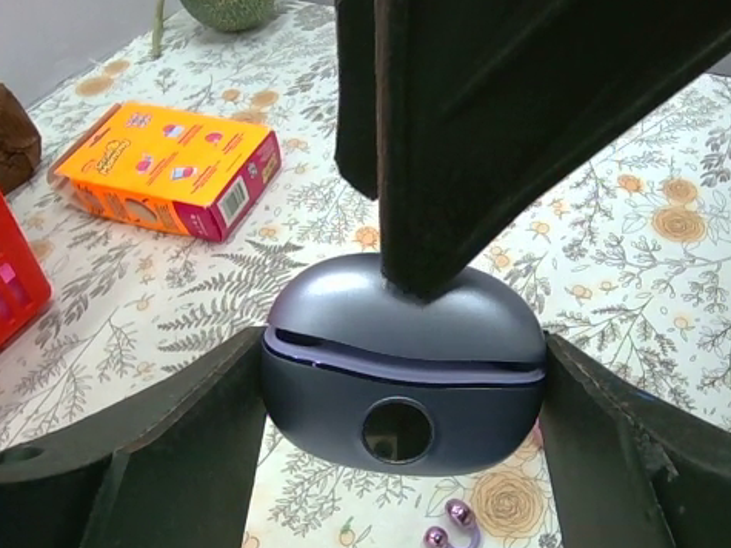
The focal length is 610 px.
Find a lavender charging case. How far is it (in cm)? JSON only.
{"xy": [382, 380], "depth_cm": 12.2}
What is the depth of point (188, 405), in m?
0.10
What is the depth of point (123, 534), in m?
0.07
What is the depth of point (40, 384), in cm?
40.0
